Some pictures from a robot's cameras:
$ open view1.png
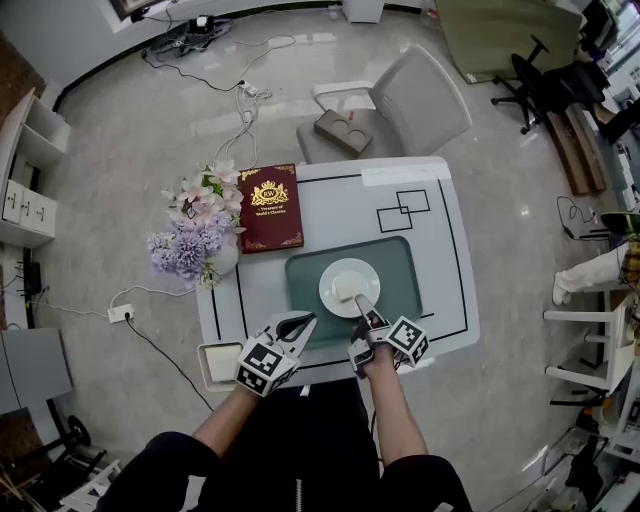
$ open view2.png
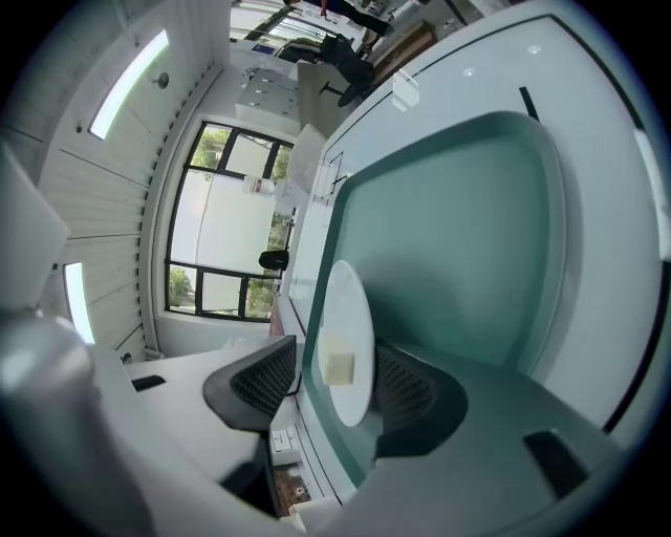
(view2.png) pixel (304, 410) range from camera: 0.27 metres
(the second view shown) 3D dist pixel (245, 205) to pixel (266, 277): 1.39 metres
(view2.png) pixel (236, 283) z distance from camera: 2.69 metres
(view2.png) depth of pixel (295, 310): 0.41 metres
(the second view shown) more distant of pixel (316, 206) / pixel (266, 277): Pixel (266, 277)
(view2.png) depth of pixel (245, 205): 2.52 metres
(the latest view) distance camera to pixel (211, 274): 2.46 metres
